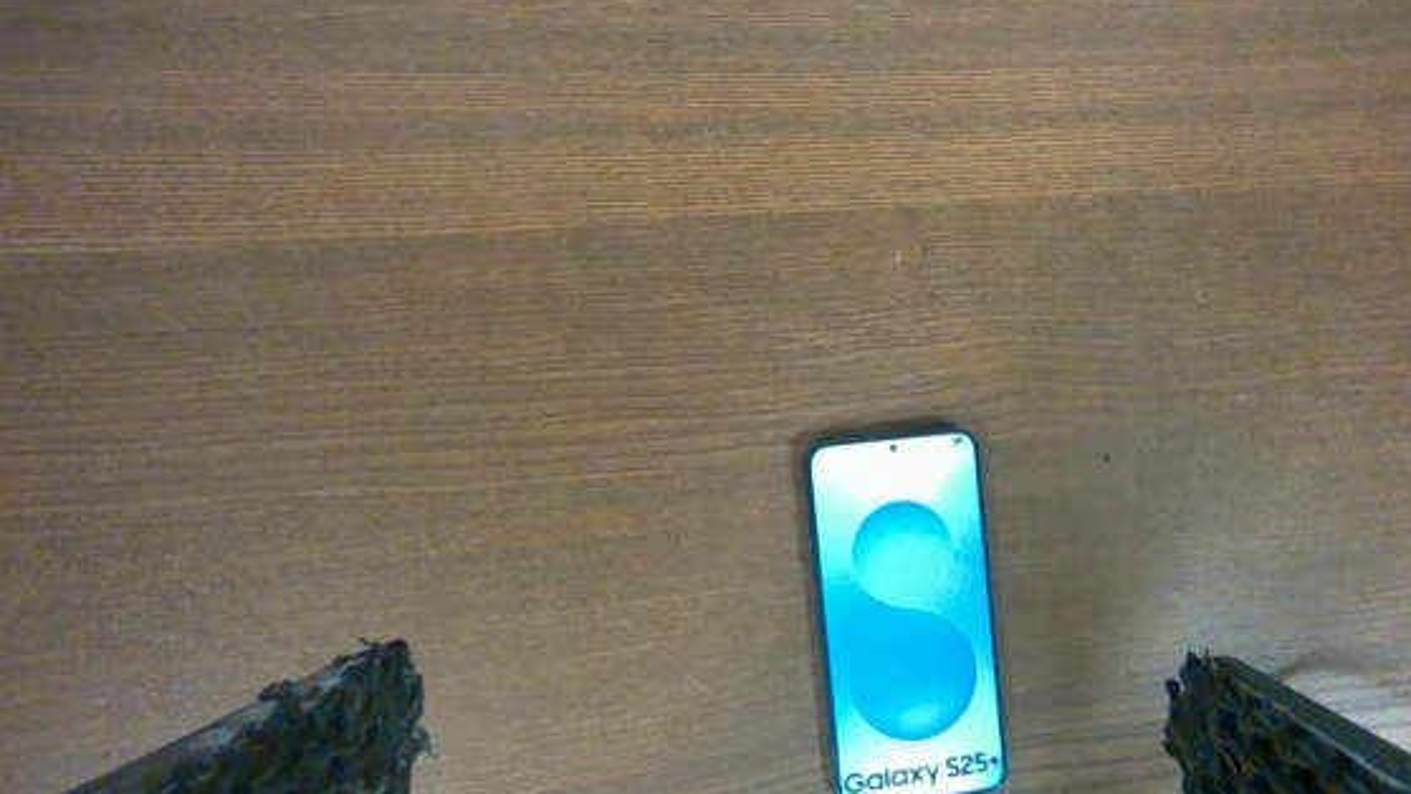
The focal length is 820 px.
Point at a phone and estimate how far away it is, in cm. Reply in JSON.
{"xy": [896, 486], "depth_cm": 35.2}
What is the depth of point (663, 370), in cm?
34.7
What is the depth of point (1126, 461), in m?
0.381
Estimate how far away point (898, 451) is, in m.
0.352
